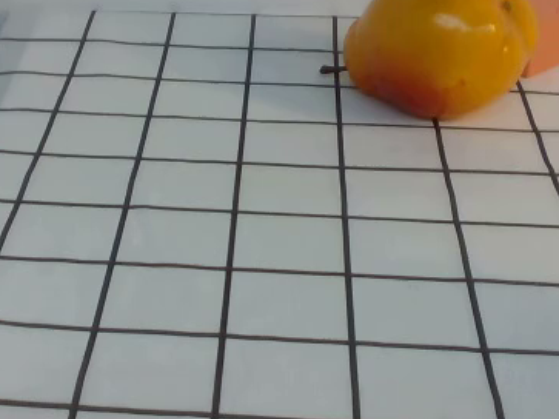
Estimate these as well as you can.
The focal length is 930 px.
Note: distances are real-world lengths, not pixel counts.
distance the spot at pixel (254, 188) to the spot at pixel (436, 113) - 10.5 centimeters
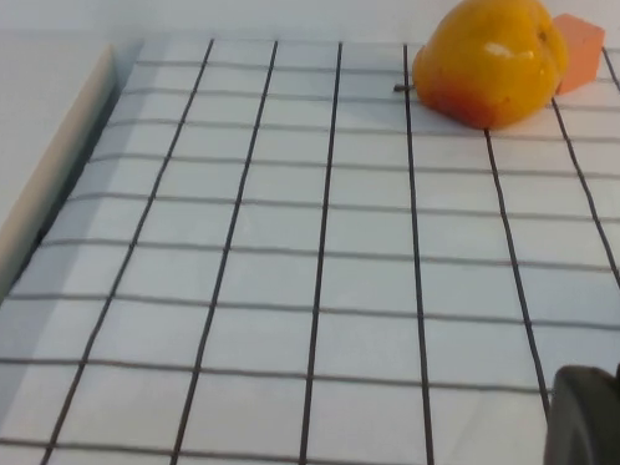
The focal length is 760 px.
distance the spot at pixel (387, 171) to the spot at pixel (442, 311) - 11.4 centimeters
